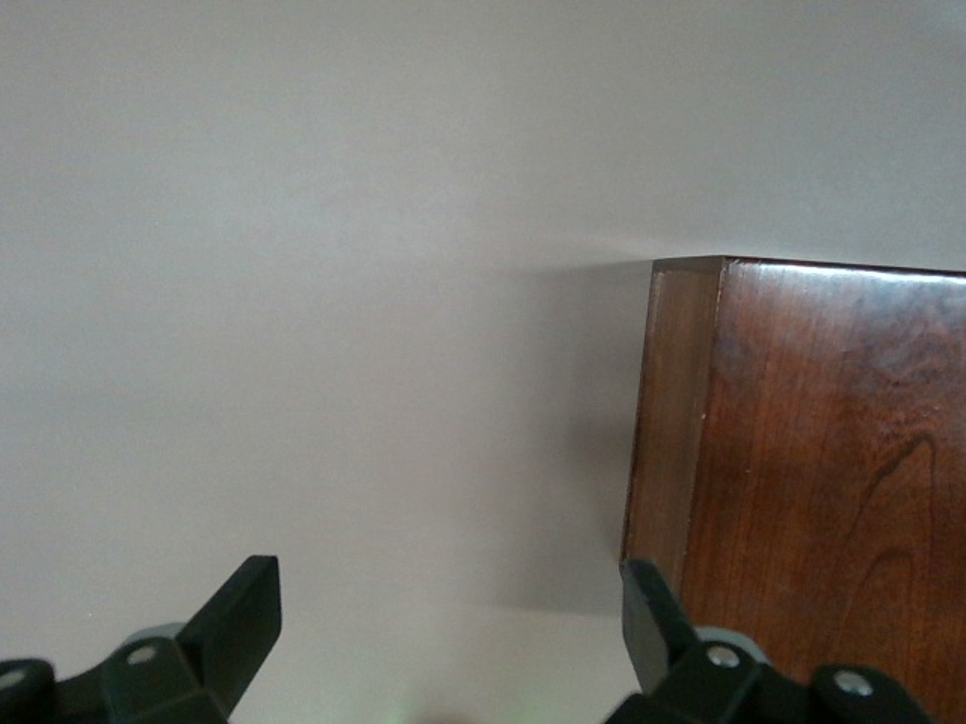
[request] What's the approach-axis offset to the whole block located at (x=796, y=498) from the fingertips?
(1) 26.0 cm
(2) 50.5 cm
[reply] 1
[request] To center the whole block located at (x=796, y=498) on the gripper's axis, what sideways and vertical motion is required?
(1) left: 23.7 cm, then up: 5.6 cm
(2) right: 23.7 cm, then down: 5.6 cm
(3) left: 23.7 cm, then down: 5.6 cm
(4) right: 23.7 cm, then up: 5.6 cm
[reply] 2
